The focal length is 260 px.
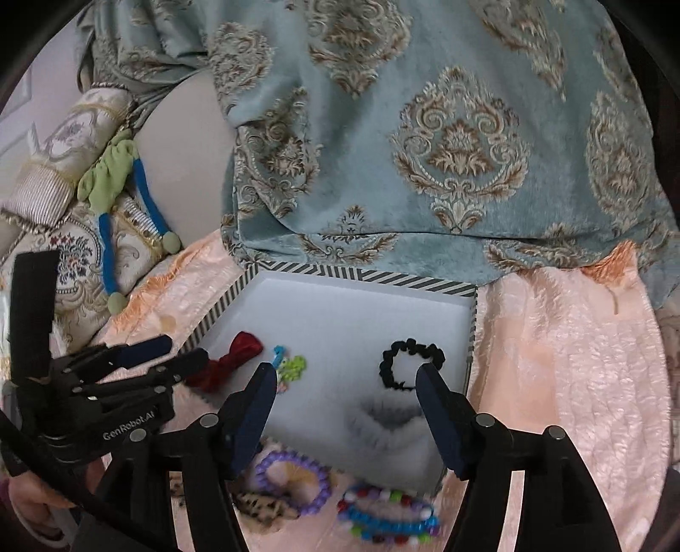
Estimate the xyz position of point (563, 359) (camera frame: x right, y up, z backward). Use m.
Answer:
(0.242, -0.063, -0.206)

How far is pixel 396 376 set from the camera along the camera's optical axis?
0.824ft

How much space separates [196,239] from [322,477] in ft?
2.508

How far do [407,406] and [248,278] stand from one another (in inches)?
11.87

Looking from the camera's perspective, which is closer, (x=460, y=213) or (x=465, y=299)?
(x=465, y=299)

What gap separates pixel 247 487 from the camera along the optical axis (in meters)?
0.187

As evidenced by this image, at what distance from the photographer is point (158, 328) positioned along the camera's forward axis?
41.0cm

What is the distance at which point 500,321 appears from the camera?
0.807ft

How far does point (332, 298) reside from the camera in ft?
1.152

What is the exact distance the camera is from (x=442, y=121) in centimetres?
29.8

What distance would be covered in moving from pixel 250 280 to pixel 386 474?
334mm

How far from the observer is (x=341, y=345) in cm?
29.5

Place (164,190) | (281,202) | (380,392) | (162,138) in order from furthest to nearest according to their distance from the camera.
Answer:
1. (164,190)
2. (162,138)
3. (281,202)
4. (380,392)

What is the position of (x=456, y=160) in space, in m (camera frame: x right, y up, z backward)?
(0.166, 0.205, -0.315)

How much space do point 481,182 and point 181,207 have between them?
2.517ft

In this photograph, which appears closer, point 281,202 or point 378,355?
point 378,355

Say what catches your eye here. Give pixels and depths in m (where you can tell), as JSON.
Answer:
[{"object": "mixed bead bracelet", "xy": [387, 516]}, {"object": "leopard-print scrunchie", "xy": [264, 510], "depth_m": 0.142}, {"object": "purple coil tie", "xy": [293, 480]}]

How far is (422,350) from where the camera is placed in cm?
26.0
